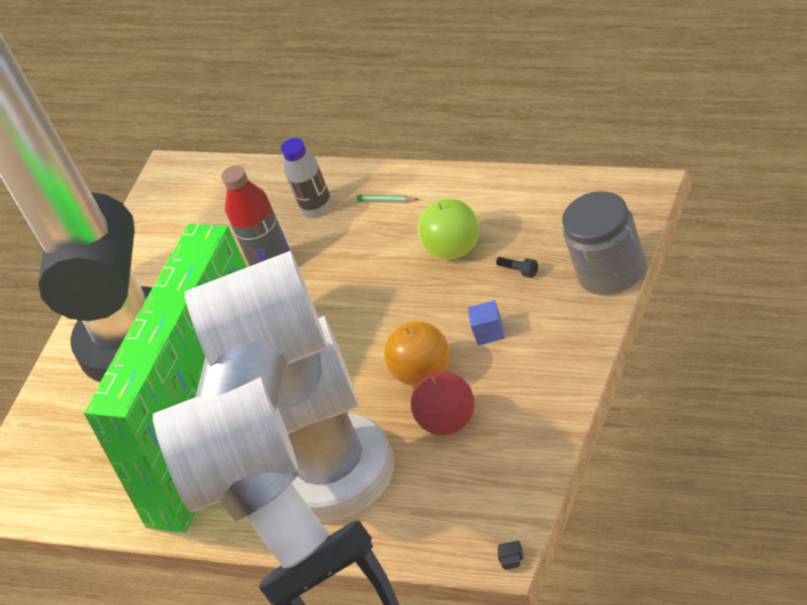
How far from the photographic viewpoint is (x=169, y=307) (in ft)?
10.048

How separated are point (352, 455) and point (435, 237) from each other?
13.68 inches

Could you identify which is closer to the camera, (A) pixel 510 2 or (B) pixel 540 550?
(B) pixel 540 550

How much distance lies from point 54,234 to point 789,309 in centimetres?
152.8

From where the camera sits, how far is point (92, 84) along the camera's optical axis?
5221mm

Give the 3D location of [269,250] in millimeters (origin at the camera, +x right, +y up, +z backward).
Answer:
(-168, 65, -3321)

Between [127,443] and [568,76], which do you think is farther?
[568,76]

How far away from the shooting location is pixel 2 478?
324.5cm

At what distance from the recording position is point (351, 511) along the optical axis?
3.032 meters

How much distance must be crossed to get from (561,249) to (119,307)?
1.781 feet

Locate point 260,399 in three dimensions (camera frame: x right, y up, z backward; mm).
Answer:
(-145, -98, -2685)

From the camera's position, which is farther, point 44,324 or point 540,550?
point 44,324

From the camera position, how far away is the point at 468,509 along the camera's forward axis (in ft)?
9.838

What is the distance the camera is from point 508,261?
10.624ft

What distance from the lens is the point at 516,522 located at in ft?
9.730

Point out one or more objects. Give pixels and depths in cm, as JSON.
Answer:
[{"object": "plug", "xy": [510, 555], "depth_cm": 291.8}, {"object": "jar", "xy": [603, 243], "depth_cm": 311.3}]

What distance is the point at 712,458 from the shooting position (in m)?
4.107

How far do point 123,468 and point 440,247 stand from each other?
49.7 cm
